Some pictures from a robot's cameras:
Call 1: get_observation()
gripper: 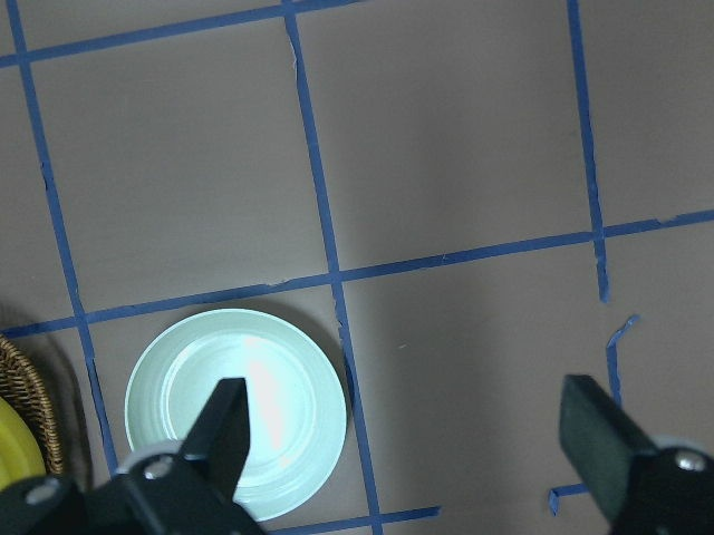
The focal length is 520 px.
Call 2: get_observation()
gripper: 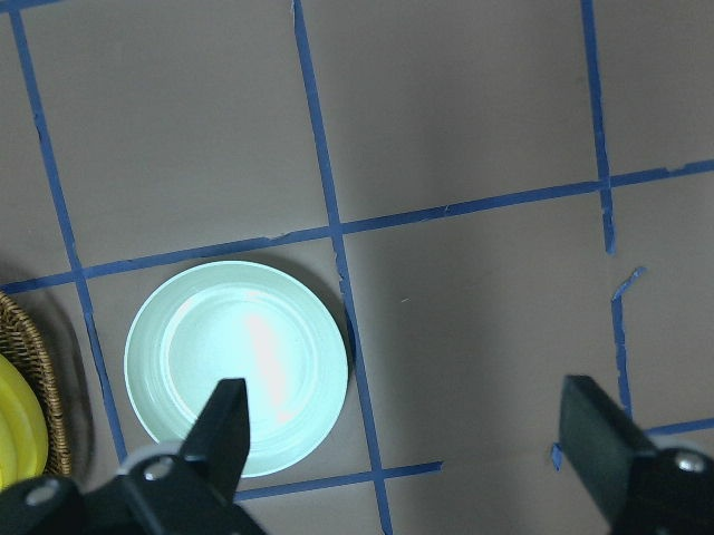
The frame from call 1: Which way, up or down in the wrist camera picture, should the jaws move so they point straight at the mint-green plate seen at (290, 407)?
down
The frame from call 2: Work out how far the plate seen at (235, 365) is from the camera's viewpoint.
48.0 cm
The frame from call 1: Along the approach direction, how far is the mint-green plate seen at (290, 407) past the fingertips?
29.5 cm
